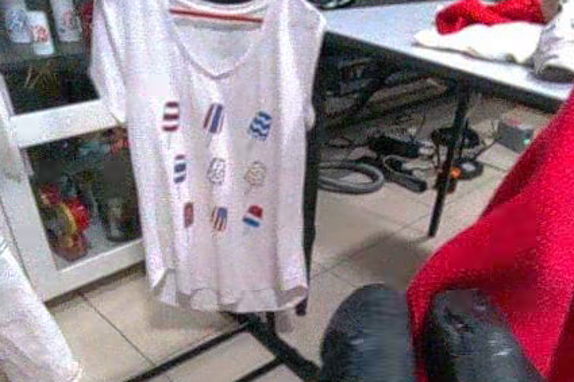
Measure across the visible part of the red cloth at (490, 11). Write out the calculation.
Actual span ~ 18.3 cm
Edge pixels: (436, 17), (541, 6)
Span in pixels = sqrt((541 - 436)**2 + (17 - 6)**2) = 106 px
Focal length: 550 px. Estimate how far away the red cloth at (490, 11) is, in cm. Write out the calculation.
Depth = focal length * actual span / span in pixels = 550 * 18.3 / 106 = 95.0 cm
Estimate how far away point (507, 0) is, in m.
0.97
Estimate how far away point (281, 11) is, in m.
0.84
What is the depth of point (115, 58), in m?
0.83
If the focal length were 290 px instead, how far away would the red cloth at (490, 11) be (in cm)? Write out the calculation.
Depth = focal length * actual span / span in pixels = 290 * 18.3 / 106 = 50.1 cm
